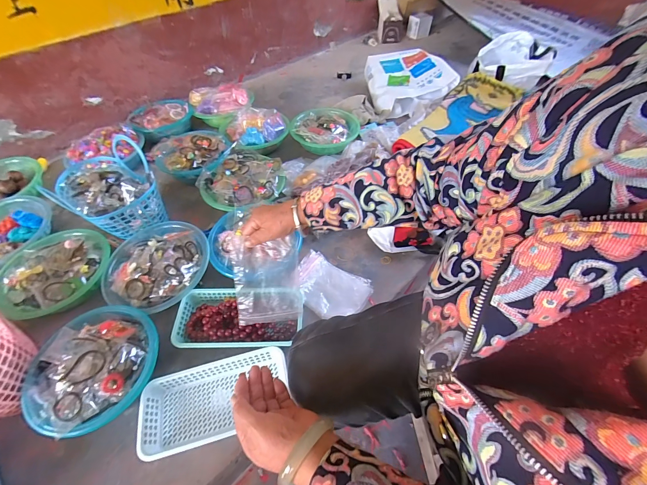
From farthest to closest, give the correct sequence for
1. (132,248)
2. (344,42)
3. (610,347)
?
(344,42)
(132,248)
(610,347)

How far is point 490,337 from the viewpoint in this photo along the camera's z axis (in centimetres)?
18.7

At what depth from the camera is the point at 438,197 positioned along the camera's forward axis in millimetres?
368

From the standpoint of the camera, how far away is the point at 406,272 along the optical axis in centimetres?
74.8

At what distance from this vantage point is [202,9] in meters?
1.149

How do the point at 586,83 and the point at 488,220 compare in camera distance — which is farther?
the point at 488,220

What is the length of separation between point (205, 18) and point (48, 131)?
72.3 centimetres

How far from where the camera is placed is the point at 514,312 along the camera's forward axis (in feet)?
0.571

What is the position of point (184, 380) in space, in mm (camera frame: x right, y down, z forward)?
(-279, 277, 584)

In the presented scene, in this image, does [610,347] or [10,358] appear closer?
[610,347]

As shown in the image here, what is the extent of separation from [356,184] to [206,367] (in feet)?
1.476

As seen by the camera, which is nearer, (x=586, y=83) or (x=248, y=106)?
(x=586, y=83)

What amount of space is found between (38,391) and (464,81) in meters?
1.427

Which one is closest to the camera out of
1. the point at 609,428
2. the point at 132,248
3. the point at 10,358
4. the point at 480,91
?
the point at 609,428

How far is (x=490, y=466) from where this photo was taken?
8.06 inches

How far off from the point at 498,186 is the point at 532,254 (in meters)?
0.095

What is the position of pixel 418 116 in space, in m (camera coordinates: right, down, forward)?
(0.333, -0.443, 1.025)

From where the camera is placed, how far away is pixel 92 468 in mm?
506

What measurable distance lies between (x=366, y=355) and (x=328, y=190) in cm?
24.3

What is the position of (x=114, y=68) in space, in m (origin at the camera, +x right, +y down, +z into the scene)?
(-0.750, -0.623, 1.042)

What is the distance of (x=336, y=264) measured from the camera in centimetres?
75.5

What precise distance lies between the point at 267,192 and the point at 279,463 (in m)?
0.650

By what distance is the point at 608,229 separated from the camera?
0.478ft
